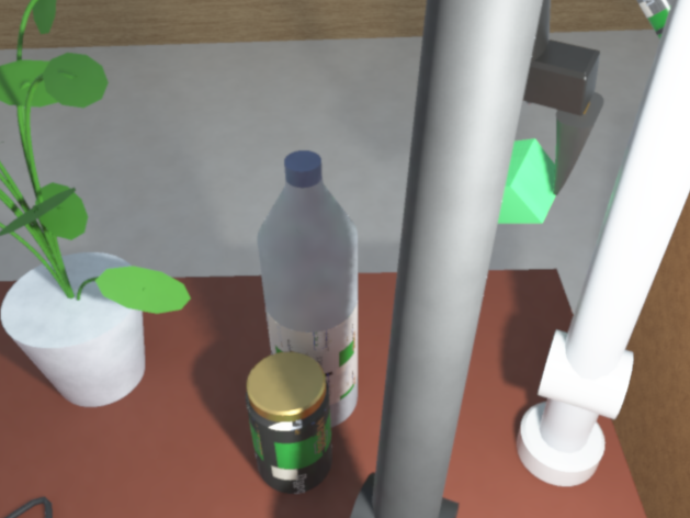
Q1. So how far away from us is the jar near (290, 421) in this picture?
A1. 589 millimeters

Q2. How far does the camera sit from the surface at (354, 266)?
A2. 605 millimeters

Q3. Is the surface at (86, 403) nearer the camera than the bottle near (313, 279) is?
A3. No

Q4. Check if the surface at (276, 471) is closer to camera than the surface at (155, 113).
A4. Yes

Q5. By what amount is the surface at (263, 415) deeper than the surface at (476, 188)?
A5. 277 millimeters

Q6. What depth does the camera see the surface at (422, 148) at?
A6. 314 millimeters

